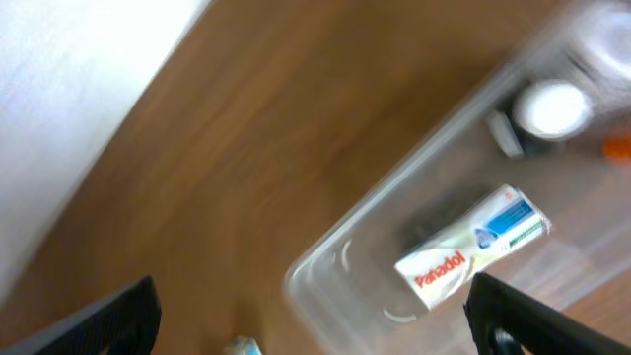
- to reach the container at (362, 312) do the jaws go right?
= yes
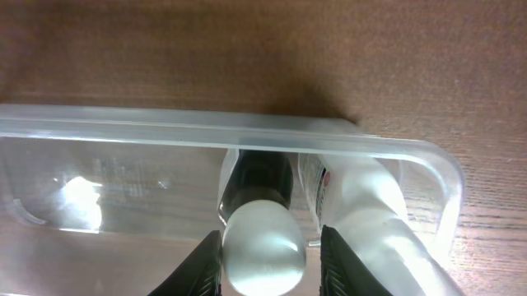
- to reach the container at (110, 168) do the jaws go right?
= no
